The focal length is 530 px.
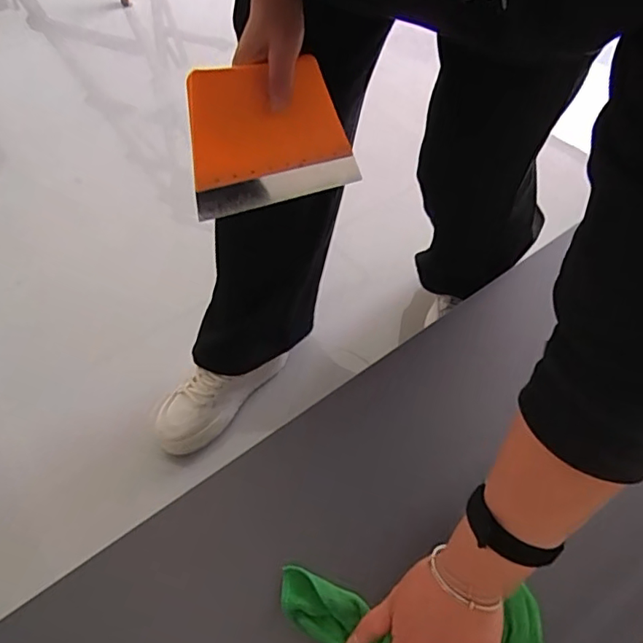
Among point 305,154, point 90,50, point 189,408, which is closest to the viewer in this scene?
point 305,154

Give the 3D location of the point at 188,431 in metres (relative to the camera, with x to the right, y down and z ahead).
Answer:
(-0.198, 0.164, 0.794)

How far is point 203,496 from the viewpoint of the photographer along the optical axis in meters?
0.59

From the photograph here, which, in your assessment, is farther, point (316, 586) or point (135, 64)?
point (135, 64)

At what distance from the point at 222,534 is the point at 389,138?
0.79 meters

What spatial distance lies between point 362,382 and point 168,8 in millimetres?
2385

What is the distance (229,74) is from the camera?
46.4 centimetres

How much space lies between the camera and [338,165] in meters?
0.53

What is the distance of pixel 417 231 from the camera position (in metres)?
1.09

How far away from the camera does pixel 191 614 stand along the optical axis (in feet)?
1.80

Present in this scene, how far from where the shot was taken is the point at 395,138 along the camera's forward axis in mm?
1049

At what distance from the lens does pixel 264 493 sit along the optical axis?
0.61 m

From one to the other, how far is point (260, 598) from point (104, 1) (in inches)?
85.88

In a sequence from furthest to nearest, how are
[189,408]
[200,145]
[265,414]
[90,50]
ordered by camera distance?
[90,50] → [265,414] → [189,408] → [200,145]

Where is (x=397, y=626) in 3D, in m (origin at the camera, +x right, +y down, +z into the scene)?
(0.060, 0.241, 0.422)

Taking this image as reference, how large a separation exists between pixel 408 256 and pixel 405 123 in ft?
0.85

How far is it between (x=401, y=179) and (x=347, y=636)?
33.18 inches

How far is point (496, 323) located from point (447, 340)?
0.06 m

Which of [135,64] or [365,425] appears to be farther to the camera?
[135,64]

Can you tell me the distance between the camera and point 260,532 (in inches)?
23.49

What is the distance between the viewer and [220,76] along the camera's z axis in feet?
1.51

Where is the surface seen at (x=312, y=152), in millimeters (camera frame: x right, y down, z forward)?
(-9, -162, 511)

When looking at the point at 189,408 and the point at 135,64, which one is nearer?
the point at 189,408
